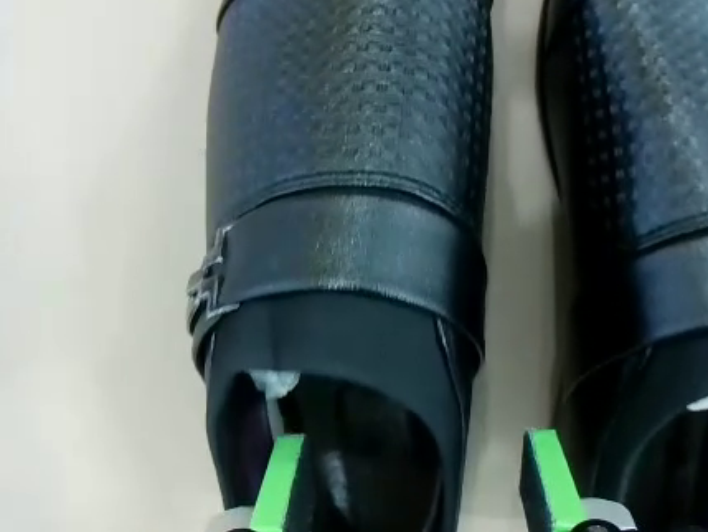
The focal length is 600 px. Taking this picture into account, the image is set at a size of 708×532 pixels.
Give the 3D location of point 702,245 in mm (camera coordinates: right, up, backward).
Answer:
(79, 5, -120)

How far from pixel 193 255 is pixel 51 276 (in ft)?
0.219

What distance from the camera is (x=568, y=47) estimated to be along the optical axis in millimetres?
161

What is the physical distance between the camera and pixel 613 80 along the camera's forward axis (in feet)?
0.479

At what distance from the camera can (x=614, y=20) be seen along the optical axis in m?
0.146

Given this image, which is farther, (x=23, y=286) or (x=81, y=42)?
(x=23, y=286)

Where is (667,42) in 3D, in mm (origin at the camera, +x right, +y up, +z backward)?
(83, 61, -138)

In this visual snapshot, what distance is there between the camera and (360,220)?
4.90 inches

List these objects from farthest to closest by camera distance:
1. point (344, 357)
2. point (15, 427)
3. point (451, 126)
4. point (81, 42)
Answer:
point (15, 427)
point (81, 42)
point (451, 126)
point (344, 357)

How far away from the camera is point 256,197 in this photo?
0.135m

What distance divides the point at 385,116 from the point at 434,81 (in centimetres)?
1.7

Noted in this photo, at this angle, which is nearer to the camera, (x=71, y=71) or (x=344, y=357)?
(x=344, y=357)

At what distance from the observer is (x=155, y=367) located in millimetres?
233

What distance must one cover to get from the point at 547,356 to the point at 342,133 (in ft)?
0.419

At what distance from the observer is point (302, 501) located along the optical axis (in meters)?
0.117

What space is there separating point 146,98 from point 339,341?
0.454 feet

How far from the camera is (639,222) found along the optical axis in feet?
0.441

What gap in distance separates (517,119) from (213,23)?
0.111 meters

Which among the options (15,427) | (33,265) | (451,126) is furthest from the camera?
(15,427)

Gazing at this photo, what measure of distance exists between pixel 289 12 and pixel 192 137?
7.6 centimetres

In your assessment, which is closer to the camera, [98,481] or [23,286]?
[23,286]

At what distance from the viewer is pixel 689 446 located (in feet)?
0.559

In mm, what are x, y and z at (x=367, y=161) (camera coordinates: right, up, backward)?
(3, 23, -130)
